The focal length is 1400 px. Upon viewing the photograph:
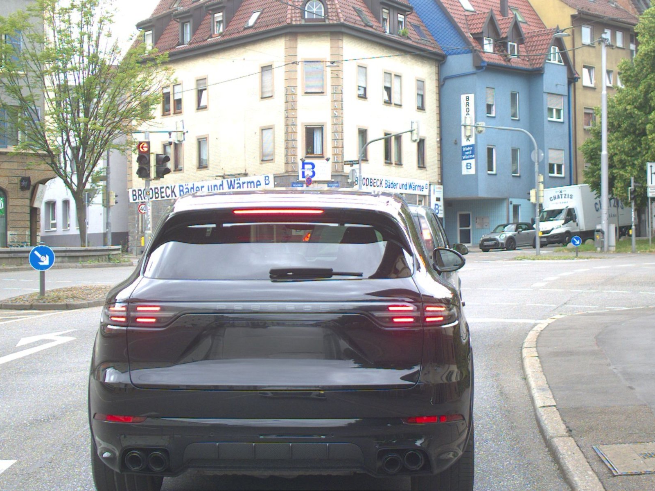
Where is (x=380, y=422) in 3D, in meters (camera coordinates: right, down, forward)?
(0.25, 0.83, 6.58)

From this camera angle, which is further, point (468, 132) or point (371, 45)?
point (468, 132)

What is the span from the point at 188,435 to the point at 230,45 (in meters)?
68.7

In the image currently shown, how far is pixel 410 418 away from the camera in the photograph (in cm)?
660

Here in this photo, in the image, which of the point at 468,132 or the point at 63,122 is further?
the point at 468,132

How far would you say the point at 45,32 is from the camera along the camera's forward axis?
58.7 m

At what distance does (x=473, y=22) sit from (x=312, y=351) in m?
74.8

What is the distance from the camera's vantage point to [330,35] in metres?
70.2

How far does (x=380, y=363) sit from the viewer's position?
21.6ft

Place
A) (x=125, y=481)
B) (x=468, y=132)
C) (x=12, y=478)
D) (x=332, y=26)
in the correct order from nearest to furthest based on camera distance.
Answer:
(x=125, y=481), (x=12, y=478), (x=332, y=26), (x=468, y=132)

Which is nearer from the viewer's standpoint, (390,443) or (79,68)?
(390,443)

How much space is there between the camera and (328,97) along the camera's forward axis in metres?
70.1

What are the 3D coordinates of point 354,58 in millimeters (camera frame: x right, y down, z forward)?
(1375, -9325, 70469)

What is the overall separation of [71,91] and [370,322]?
47.1 meters

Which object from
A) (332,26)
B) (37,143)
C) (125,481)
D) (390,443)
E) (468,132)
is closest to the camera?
(390,443)

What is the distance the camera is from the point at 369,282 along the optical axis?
21.7 ft

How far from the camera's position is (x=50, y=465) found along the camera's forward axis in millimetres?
8534

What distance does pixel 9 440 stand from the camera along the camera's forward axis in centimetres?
929

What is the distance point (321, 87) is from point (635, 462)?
6268cm

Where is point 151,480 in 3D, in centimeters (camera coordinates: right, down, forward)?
(-84, 112, 673)

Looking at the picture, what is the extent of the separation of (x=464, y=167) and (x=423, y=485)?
7355cm

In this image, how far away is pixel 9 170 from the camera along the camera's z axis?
57.6 m

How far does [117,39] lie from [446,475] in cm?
4869
